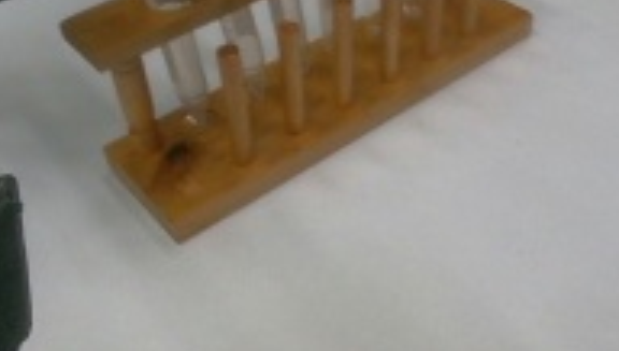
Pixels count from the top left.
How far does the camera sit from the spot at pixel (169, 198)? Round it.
30cm
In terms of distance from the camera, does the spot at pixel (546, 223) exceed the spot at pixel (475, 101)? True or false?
False
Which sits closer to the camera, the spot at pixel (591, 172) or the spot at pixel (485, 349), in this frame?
The spot at pixel (485, 349)
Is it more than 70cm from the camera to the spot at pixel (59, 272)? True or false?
False
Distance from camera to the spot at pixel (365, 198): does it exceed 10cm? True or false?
True
